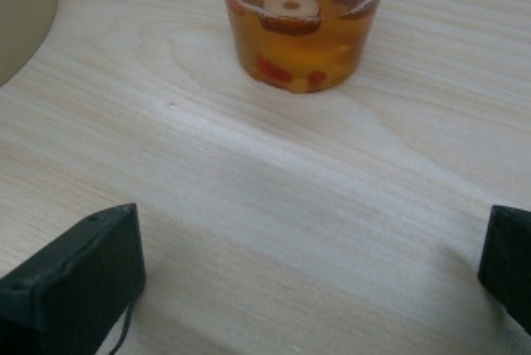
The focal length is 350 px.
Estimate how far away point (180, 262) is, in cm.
9.9
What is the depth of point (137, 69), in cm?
13.4
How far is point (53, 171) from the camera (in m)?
0.113
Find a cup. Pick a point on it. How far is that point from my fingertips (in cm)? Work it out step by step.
Where the fingertips would meet: pixel (306, 212), depth ≈ 11.2 cm
Cup: pixel (299, 36), depth ≈ 10.7 cm
Forward = object depth − fingertip depth = 10.7 − 11.2 = -0.5 cm
Right of the fingertips ≈ -0.3 cm
Down from the fingertips ≈ -5.4 cm
Straight-line distance = √(forward² + right² + down²) = √((-0.5)² + (-0.3)² + (-5.4)²) = 5.4 cm
